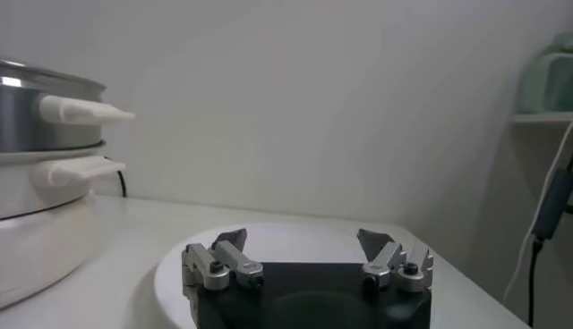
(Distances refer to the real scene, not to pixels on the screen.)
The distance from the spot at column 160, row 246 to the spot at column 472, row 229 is 70.2cm.
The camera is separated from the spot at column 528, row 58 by 66.1cm.
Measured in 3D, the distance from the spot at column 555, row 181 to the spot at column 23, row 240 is 78.5cm.
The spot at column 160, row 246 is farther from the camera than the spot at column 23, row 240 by 17.1cm.
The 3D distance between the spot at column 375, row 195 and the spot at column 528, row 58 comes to 46.5cm.
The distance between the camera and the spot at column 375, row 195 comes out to 68.5cm.
